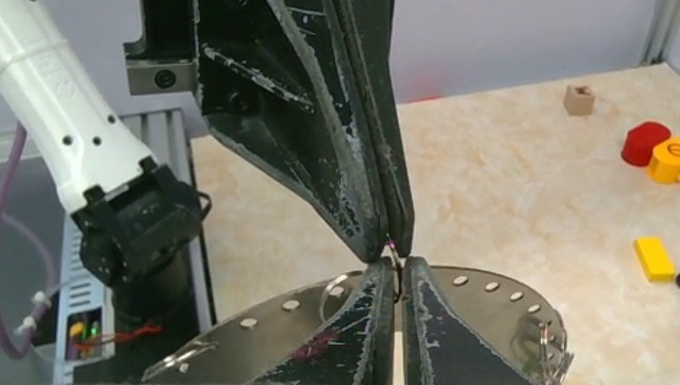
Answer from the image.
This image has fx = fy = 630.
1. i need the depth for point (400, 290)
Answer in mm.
126 millimetres.
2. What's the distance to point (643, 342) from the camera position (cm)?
54.6 centimetres.
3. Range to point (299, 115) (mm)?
161 millimetres.
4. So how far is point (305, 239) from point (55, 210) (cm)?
26.7 centimetres.
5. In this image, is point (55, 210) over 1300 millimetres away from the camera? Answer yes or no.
No.
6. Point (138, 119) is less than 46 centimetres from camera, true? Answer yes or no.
No.
